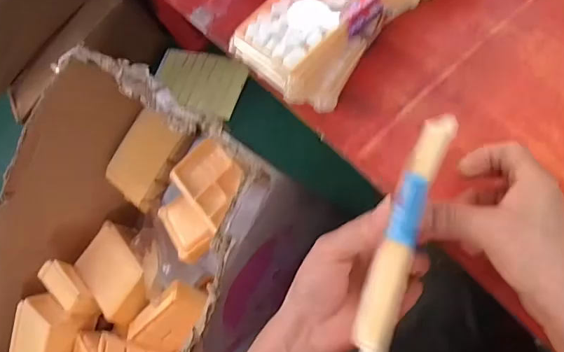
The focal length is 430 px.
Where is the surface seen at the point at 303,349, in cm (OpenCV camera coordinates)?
(1.1, 11.5, 27.2)

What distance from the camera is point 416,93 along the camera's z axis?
13.53 inches

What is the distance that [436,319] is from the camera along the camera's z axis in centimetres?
36.0

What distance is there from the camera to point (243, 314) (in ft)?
1.373

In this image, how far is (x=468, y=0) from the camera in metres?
0.348

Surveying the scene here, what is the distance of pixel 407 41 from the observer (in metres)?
0.357

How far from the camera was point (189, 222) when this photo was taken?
54.2cm

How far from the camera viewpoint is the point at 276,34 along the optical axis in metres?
0.312

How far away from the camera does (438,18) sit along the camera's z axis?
1.156ft

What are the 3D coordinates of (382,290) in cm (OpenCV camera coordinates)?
(5.1, 5.9, 21.1)

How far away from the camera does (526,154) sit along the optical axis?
0.237 m
